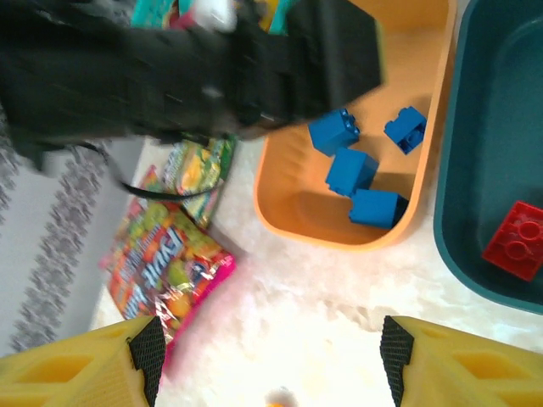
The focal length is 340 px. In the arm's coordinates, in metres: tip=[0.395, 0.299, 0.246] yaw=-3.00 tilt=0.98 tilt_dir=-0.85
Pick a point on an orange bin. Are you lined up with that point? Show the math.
Orange bin: at (280, 216)
Going straight down, the gripper lands at: (453, 321)
Offset right in the picture ≈ -0.141 m
Offset up in the picture ≈ 0.105 m
Picture right, in the arm's axes = (cos(yaw), sin(yaw)) = (cos(-3.00), sin(-3.00)) = (-0.990, -0.141)
Picture up, in the arm's axes = (-sin(yaw), cos(yaw)) = (0.141, -0.990)
Move = offset right × picture right + offset up × picture up = -0.141 × (-0.990, -0.141) + 0.105 × (0.141, -0.990) = (0.154, -0.084) m
Target = tip + move = (0.395, 0.299) + (0.154, -0.084) = (0.549, 0.215) m
Distance to move = √(0.154² + (-0.084)²) = 0.175 m
Lined up (within 0.02 m)? 0.175 ≥ 0.02, so no
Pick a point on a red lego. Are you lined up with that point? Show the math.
Red lego: at (516, 240)
Going straight down, the gripper lands at: (453, 321)
Offset right in the picture ≈ 0.053 m
Offset up in the picture ≈ 0.055 m
Picture right, in the arm's axes = (cos(yaw), sin(yaw)) = (cos(-3.00), sin(-3.00)) = (-0.990, -0.141)
Picture up, in the arm's axes = (-sin(yaw), cos(yaw)) = (0.141, -0.990)
Move = offset right × picture right + offset up × picture up = 0.053 × (-0.990, -0.141) + 0.055 × (0.141, -0.990) = (-0.045, -0.062) m
Target = tip + move = (0.395, 0.299) + (-0.045, -0.062) = (0.350, 0.237) m
Distance to move = √((-0.045)² + (-0.062)²) = 0.077 m
Lined up (within 0.02 m)? 0.077 ≥ 0.02, so no
